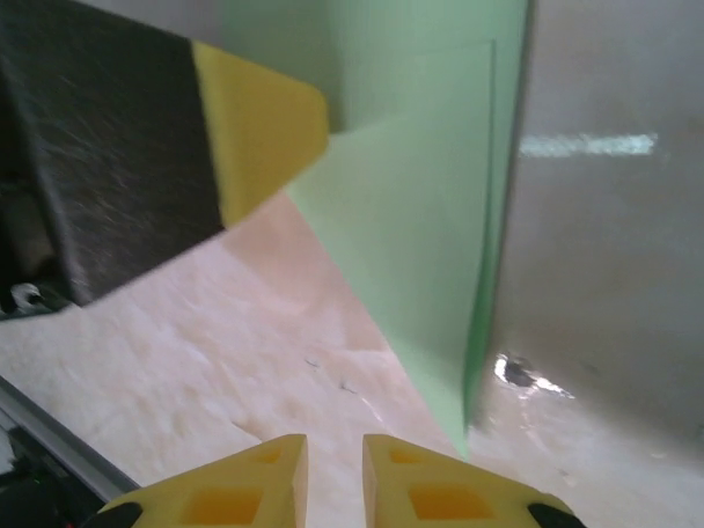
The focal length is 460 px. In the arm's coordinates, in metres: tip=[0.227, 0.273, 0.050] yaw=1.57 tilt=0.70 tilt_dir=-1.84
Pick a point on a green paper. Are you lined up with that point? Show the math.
Green paper: pixel (417, 75)
Going straight down, the gripper lands at: (428, 381)
Gap right in the image ≈ -0.006 m
Gap up in the image ≈ 0.077 m
Image right, in the arm's axes = (cos(yaw), sin(yaw)) = (cos(1.57), sin(1.57)) = (0.001, 1.000)
Image up, in the arm's axes = (-sin(yaw), cos(yaw)) = (-1.000, 0.001)
Move = gap right × image right + gap up × image up = -0.006 × (0.001, 1.000) + 0.077 × (-1.000, 0.001) = (-0.077, -0.006) m
Goal = tip + move = (0.227, 0.273) + (-0.077, -0.006) = (0.150, 0.267) m
Distance to move = √((-0.077)² + (-0.006)²) = 0.077 m
Lined up (within 0.02 m)? 0.077 ≥ 0.02, so no
